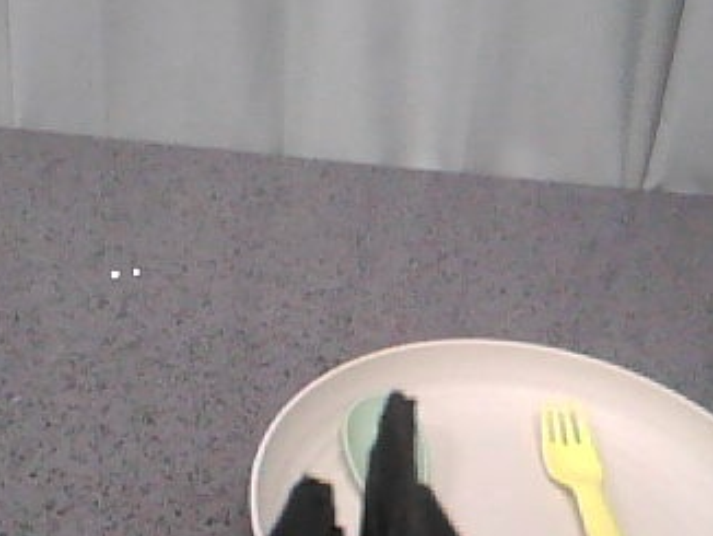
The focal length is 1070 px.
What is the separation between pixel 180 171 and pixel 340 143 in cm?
11.3

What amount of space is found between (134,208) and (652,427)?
344mm

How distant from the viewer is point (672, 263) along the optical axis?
67.3 centimetres

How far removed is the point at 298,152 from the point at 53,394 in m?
0.308

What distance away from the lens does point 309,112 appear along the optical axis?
74.1 centimetres

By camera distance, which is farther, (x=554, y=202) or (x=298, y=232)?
(x=554, y=202)

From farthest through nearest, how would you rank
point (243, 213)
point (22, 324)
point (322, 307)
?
1. point (243, 213)
2. point (322, 307)
3. point (22, 324)

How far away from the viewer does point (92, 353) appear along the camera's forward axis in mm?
534

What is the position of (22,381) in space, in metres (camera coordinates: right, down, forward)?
(-0.158, 0.054, 0.510)

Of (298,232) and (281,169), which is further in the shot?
(281,169)

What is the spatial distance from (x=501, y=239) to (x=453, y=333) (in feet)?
0.395

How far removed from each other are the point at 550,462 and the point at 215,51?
0.382 metres

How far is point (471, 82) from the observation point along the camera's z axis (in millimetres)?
727

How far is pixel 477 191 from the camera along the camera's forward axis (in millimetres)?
737

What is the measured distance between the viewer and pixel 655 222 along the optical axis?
72.4 cm

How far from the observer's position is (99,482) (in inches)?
17.89

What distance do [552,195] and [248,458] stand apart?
0.349 meters

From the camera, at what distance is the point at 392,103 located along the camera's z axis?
29.02 inches

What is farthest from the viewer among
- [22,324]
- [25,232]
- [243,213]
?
[243,213]

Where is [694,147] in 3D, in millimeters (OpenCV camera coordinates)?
(233, -83, 742)

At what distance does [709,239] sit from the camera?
70.9 cm

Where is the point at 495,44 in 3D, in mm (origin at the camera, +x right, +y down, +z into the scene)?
(92, -147, 713)

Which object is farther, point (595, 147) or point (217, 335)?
point (595, 147)
